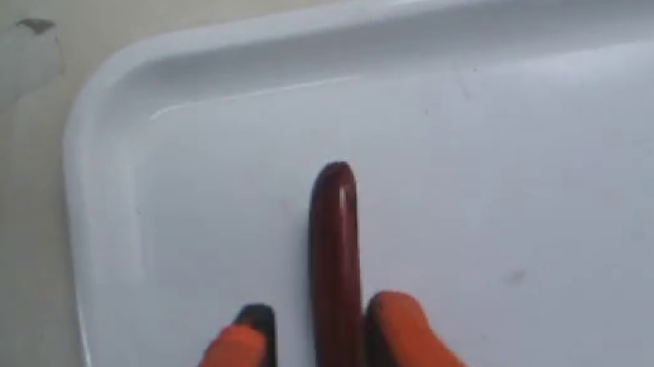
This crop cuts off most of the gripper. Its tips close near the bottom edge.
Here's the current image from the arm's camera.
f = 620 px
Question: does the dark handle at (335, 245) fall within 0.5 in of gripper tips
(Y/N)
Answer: N

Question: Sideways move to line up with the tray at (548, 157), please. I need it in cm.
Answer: Right by 5.7 cm

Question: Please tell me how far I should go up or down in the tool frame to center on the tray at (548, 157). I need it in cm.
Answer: Up by 2.5 cm

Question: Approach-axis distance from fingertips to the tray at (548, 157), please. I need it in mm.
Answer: 48 mm

